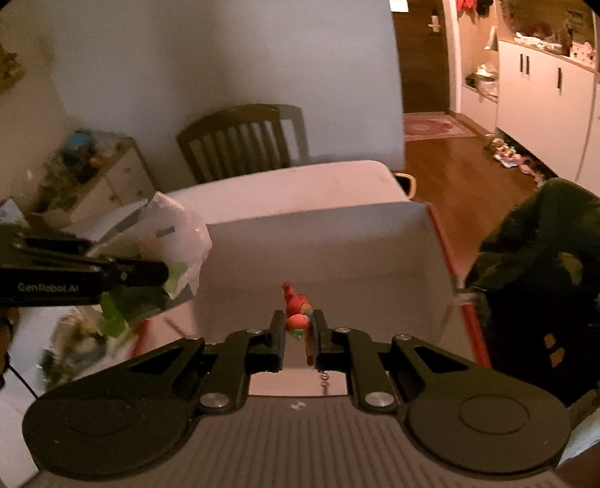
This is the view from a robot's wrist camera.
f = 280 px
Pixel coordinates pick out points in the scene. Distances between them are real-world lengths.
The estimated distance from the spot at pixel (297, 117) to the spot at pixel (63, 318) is 113.6 centimetres.
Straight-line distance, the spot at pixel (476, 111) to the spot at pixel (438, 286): 271.1 centimetres.
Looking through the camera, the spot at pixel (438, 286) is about 23.2 centimetres away.
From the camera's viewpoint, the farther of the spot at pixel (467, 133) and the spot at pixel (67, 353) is the spot at pixel (467, 133).
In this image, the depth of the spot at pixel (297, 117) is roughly 114.1 centimetres.
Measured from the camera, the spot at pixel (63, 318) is 34.7 centimetres away.
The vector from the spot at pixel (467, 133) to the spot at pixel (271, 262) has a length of 260.6 centimetres.
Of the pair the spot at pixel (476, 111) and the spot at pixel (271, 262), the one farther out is the spot at pixel (476, 111).
